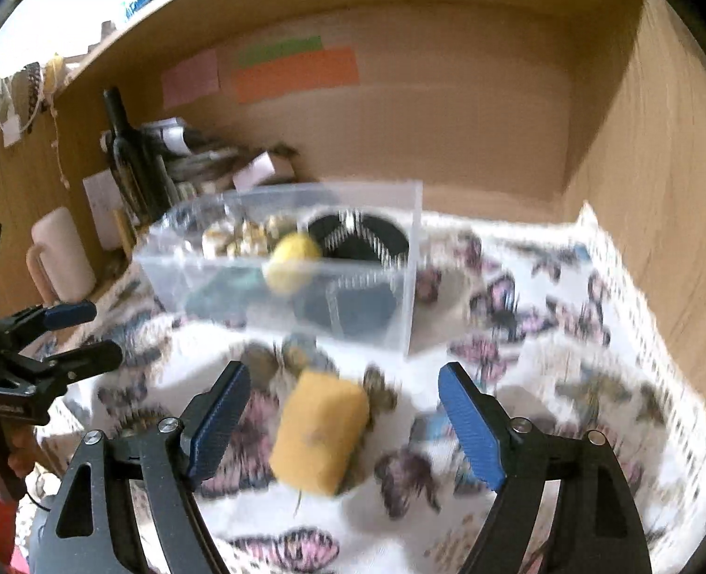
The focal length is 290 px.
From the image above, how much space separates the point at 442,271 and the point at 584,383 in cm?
17.2

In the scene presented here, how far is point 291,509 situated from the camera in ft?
0.381

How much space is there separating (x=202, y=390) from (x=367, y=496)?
139 mm

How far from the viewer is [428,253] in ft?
0.993

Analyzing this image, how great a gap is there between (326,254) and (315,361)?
0.081 m

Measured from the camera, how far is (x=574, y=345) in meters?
0.184

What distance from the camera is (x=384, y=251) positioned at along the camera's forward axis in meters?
0.206

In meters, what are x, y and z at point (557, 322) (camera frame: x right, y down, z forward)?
(0.176, 0.030, 0.202)

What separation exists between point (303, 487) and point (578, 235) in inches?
15.23

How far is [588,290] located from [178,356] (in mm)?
393

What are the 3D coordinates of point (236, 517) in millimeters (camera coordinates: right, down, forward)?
(-61, 124, 109)

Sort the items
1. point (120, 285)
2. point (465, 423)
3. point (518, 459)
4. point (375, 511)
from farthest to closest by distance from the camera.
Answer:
point (120, 285) → point (375, 511) → point (465, 423) → point (518, 459)

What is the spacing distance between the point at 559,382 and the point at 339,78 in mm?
443

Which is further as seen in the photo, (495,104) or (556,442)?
(495,104)

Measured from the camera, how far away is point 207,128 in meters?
0.419

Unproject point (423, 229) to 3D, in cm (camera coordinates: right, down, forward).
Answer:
(8.8, -7.1, 34.6)

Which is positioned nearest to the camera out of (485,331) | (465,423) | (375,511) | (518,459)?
(518,459)

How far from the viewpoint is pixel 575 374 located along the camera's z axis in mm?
163

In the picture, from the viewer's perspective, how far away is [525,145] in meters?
0.329

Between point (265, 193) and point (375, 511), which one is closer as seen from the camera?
point (375, 511)

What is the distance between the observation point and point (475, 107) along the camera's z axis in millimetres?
322

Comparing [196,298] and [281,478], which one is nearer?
[281,478]

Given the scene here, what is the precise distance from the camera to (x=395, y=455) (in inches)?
5.31
